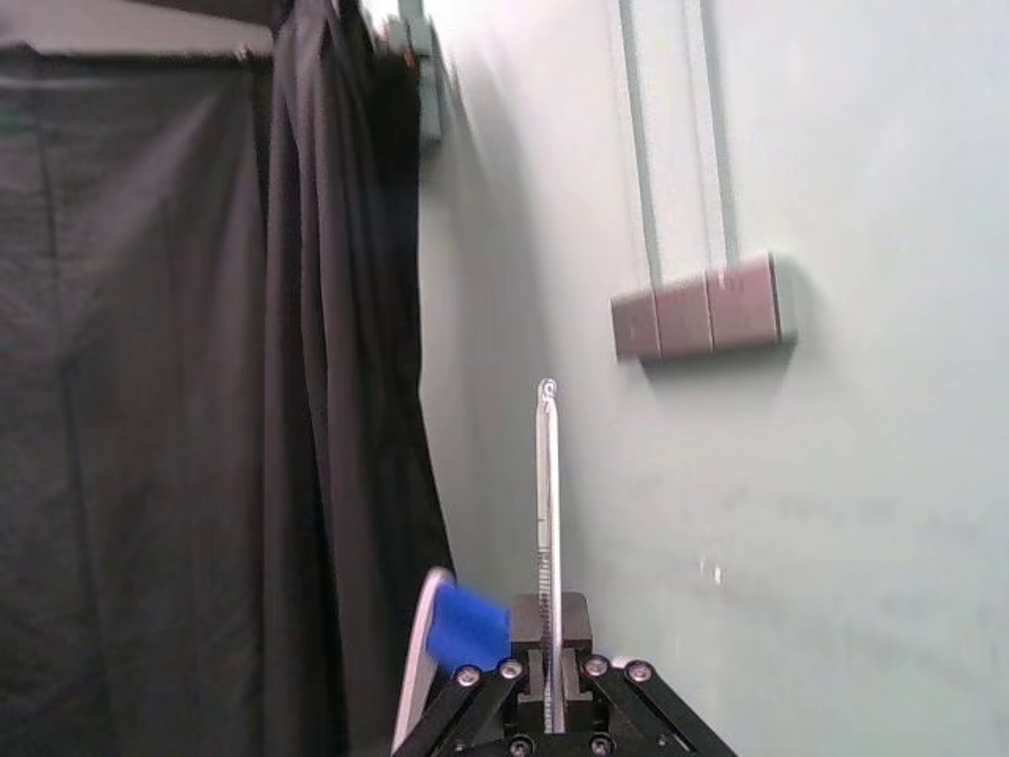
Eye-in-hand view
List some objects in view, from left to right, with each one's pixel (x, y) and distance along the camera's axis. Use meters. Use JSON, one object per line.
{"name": "black curtain", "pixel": [133, 237], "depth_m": 1.177}
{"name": "black curtain", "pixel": [353, 521], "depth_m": 1.011}
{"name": "blue and white object", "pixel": [454, 626], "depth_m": 0.565}
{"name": "brown wall socket box", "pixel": [749, 303], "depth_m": 0.680}

